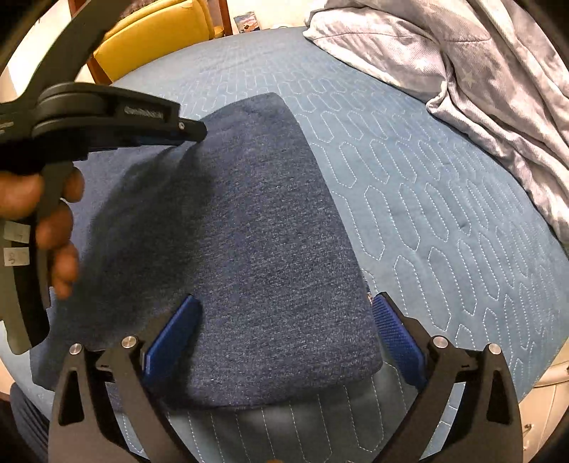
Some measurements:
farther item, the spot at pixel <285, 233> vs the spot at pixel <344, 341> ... the spot at pixel <285, 233>
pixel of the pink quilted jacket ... not in this picture
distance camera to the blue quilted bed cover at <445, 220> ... 153 millimetres
